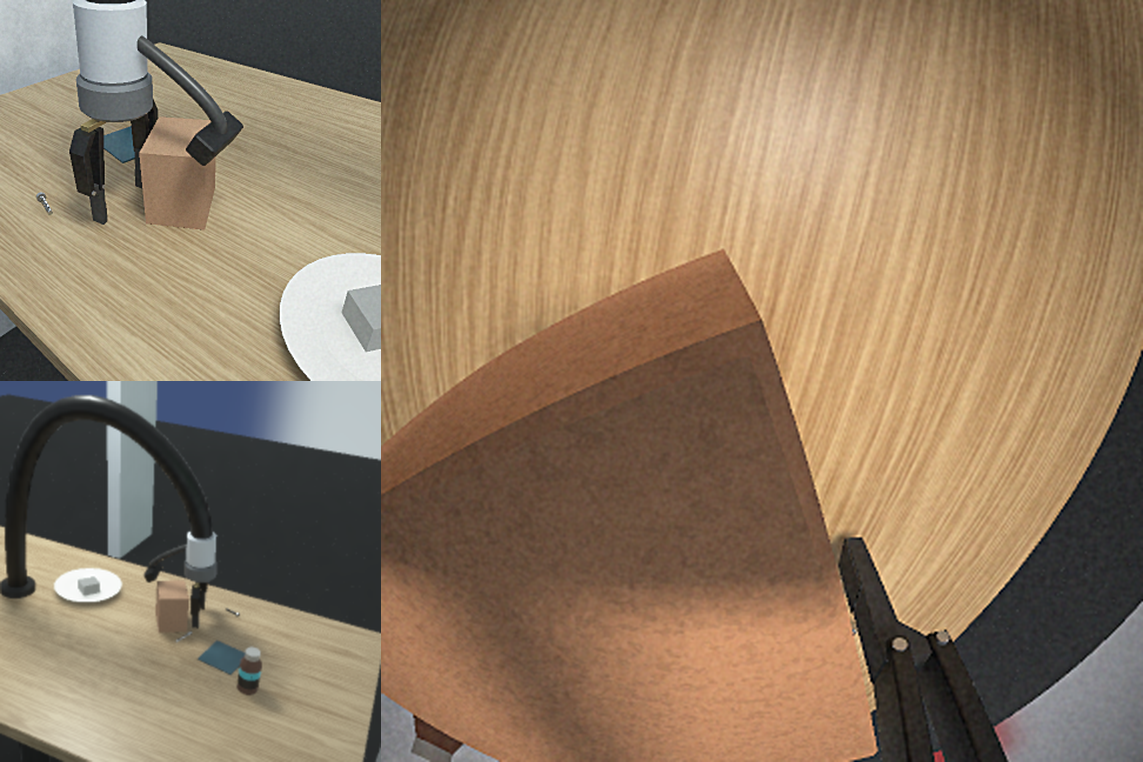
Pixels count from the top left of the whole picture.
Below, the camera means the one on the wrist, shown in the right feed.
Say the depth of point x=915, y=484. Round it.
5 in.
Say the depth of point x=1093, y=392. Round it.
5 in.
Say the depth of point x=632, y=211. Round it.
4 in.
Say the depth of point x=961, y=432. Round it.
5 in.
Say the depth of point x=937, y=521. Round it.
6 in.
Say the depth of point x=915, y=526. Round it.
6 in.
